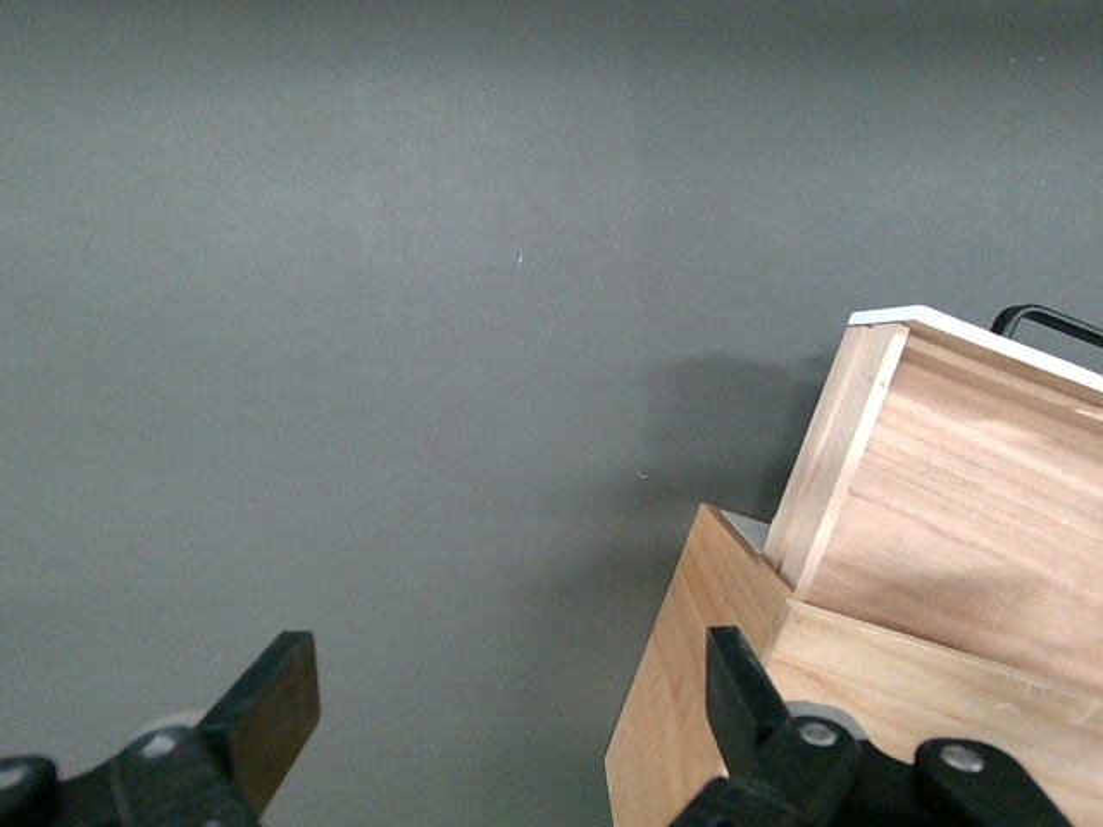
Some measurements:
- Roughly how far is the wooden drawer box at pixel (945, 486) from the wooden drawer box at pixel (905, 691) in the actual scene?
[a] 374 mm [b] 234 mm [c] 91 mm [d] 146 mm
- d
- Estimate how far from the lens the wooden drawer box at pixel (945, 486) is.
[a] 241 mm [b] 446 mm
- b
